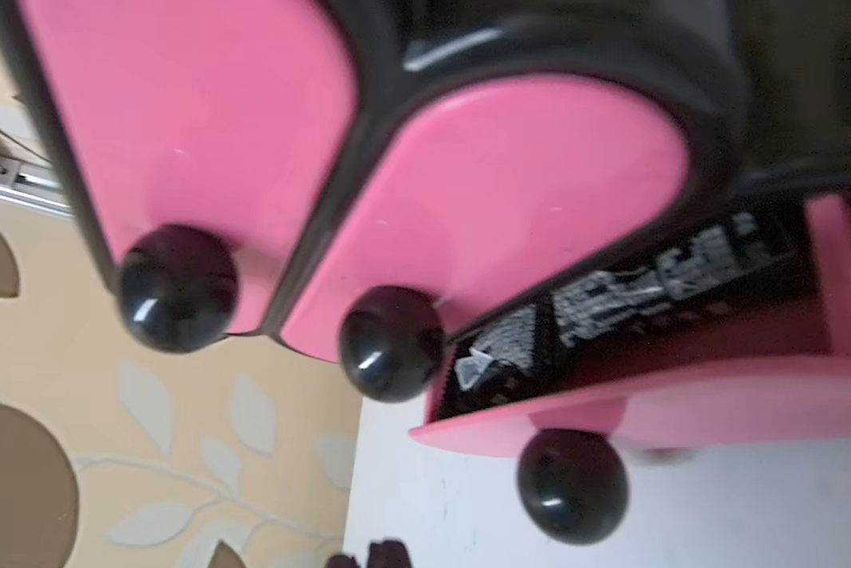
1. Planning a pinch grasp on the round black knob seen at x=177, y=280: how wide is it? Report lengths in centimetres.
About 2.7cm, judging by the image.
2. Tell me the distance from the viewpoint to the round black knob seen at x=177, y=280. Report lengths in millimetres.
Maybe 122mm.
